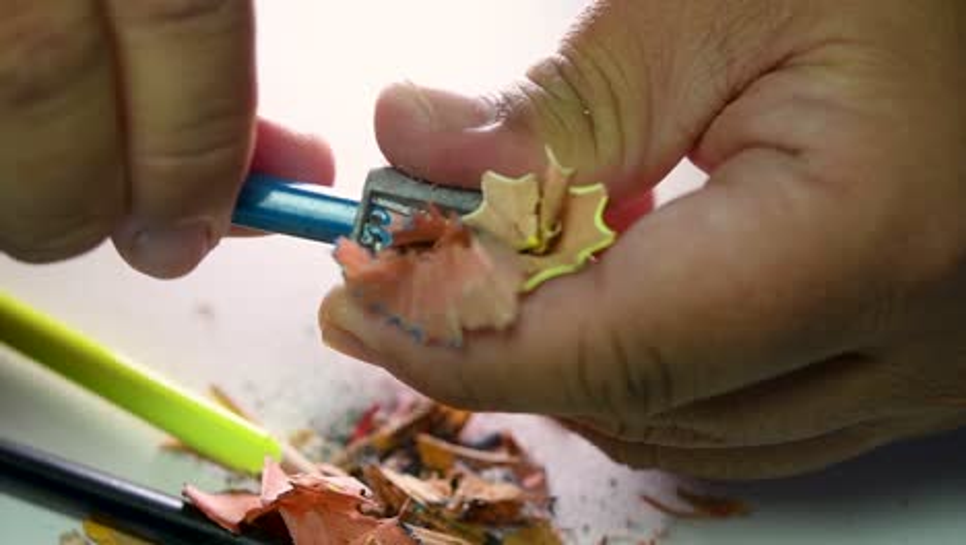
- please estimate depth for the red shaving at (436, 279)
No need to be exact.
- 24 centimeters
